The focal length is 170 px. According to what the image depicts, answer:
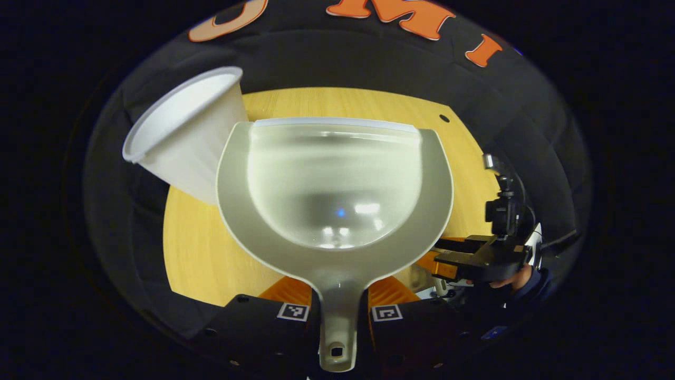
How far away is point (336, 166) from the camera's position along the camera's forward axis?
16.2cm

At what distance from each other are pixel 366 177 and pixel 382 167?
0.82 inches

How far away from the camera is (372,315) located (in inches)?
2.39

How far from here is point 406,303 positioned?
6.5cm

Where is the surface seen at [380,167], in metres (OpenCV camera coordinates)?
(0.044, -0.030, 0.165)

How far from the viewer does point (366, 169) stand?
164 millimetres

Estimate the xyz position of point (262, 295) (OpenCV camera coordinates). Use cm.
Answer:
(-4.5, 7.1, 7.8)

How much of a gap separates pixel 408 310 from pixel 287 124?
18.6cm

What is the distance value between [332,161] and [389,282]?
12.9cm

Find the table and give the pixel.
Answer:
(200, 258)

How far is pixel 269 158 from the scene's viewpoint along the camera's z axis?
0.158 metres

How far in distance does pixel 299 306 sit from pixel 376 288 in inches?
1.98

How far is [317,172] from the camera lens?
6.34 inches

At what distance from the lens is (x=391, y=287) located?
8.9cm

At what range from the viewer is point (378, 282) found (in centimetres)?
9.7
